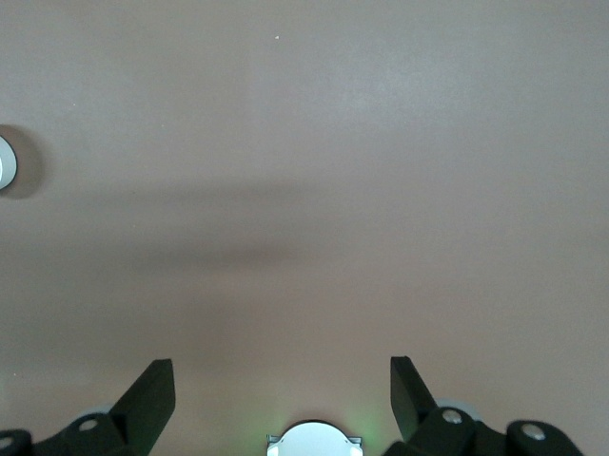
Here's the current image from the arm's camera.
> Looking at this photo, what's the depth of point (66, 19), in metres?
around 0.549 metres
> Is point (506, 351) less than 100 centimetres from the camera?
yes
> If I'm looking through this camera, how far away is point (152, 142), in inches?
around 23.3 inches
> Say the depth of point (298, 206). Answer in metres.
around 0.607 metres
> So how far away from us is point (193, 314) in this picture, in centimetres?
around 66.5 centimetres
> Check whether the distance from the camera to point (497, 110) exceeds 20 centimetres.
yes
